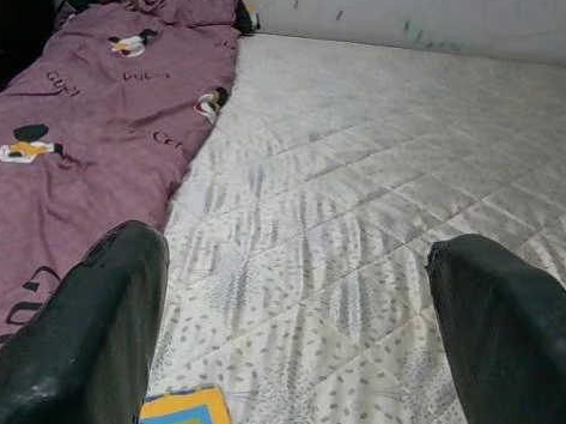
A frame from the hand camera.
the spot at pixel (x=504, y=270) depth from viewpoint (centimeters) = 8.0
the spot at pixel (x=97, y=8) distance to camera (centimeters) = 123.3
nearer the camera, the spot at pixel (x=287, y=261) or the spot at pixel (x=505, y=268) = spot at pixel (x=505, y=268)
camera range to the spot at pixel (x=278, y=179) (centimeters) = 79.0
